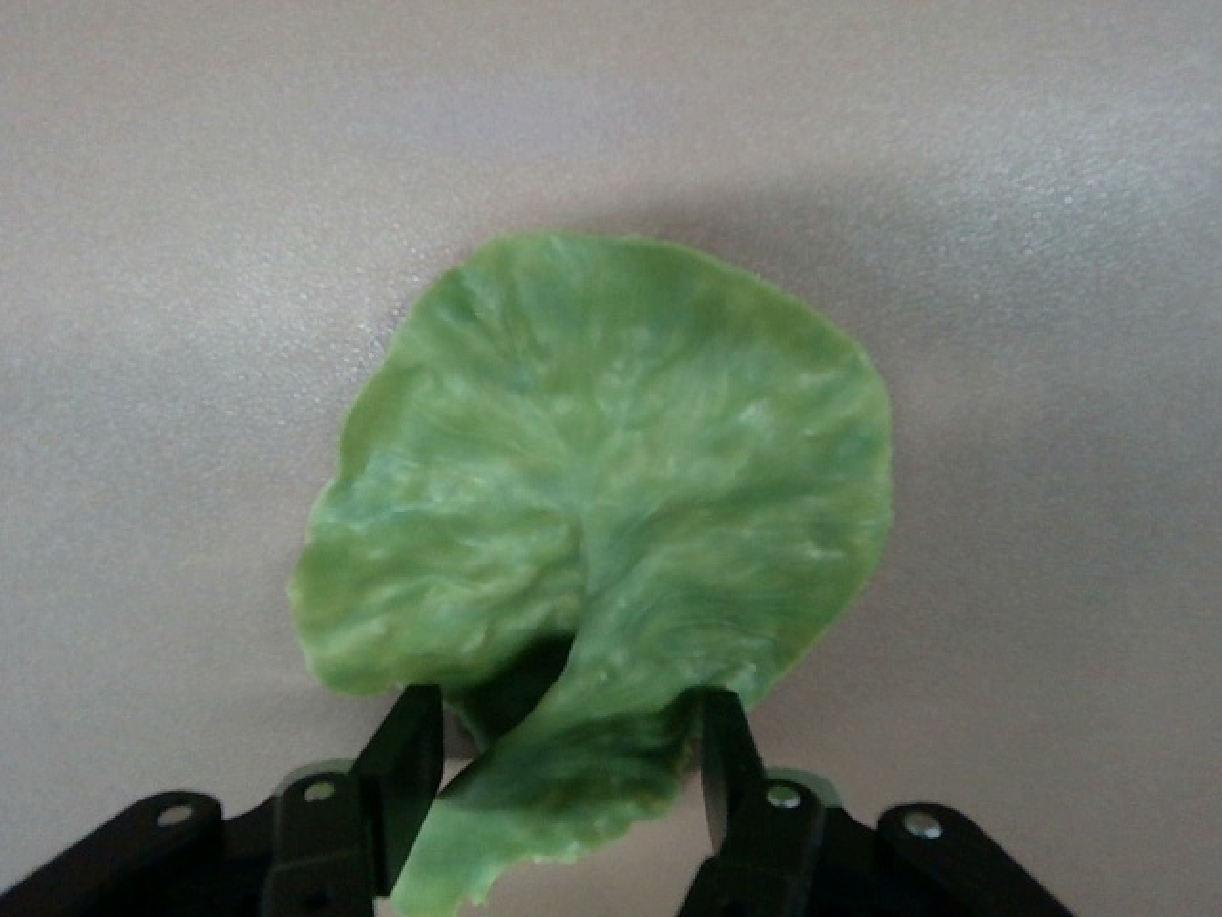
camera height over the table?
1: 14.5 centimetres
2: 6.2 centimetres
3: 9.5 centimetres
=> 1
